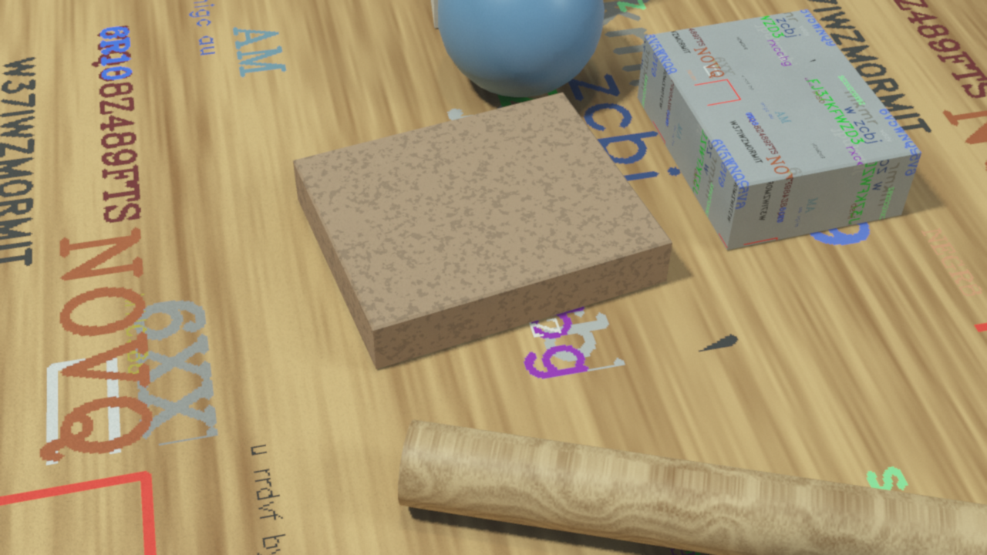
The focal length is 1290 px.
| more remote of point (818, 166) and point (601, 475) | Point (818, 166). |
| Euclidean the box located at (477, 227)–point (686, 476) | 11.9 centimeters. |
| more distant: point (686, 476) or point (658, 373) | Point (658, 373). |
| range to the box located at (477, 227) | 43.0 centimeters. |
